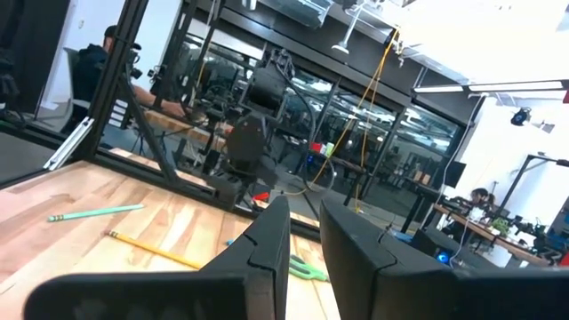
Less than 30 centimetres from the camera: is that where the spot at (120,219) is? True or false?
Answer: false
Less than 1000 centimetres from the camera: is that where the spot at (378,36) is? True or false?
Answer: true
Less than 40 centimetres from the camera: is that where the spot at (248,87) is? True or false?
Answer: false
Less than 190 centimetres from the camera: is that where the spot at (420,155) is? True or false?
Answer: false
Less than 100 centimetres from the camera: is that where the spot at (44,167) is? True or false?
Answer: true
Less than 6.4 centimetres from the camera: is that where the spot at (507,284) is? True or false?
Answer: true
